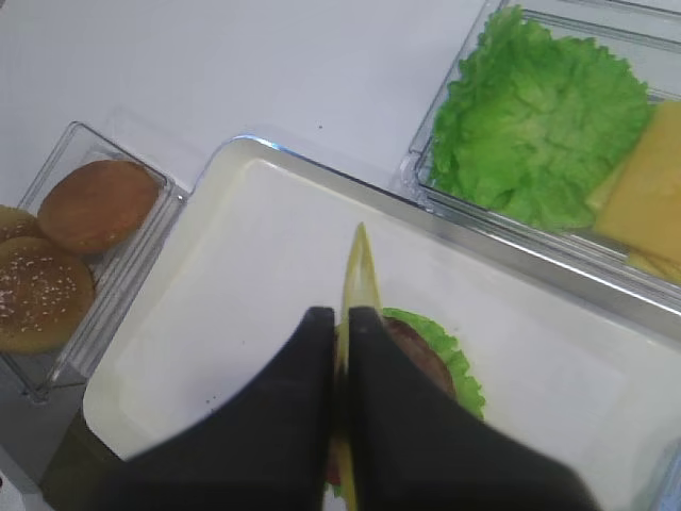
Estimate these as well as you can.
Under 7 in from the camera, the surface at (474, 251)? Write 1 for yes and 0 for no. 0
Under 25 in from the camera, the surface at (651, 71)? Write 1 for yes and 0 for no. 1
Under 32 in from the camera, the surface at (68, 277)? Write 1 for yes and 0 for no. 1
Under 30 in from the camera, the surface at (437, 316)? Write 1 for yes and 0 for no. 1
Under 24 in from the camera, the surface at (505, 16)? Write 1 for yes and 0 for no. 1
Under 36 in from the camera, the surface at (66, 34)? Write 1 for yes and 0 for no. 1
